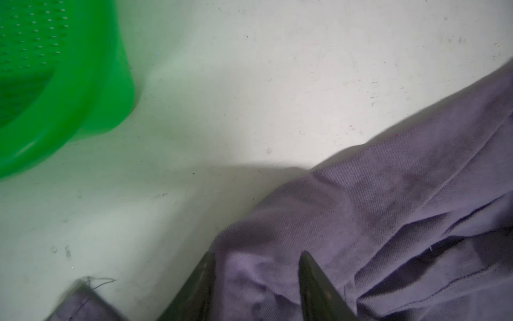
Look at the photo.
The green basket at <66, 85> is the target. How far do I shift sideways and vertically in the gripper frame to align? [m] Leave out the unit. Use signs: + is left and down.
[0.074, -0.080]
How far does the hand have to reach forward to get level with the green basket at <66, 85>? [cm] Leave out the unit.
1.2
